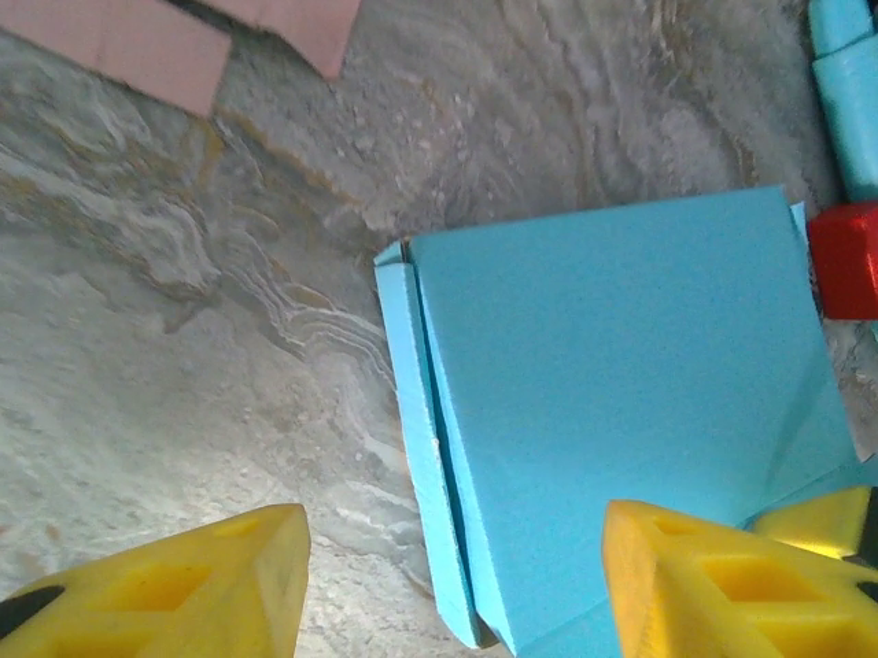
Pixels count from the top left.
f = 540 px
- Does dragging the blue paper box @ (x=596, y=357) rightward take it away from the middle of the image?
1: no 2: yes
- 2
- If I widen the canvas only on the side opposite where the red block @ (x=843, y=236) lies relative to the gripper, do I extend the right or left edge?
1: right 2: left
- 2
